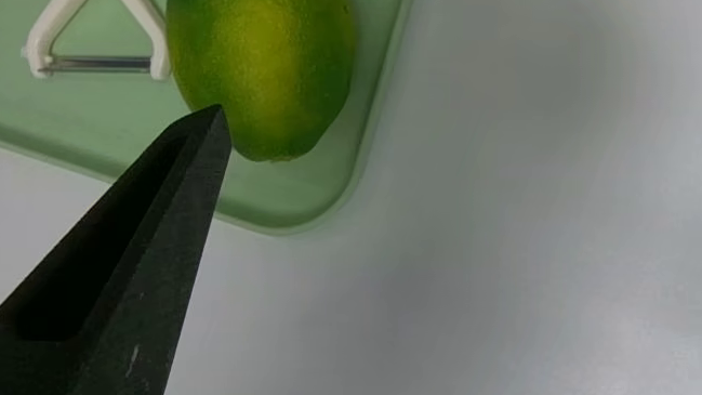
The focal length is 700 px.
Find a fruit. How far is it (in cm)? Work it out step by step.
Position in the image: (262, 31)
Edges: (168, 41), (355, 41)
Size in the image = 355 − 168 = 187 px
Real size ≈ 6.3 cm
Distance from the camera = focal length × real size ÷ size in the image = 700 × 6.3 ÷ 187 = 23.6 cm
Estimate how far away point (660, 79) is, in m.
0.264
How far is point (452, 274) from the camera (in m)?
0.275
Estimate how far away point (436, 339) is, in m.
0.275
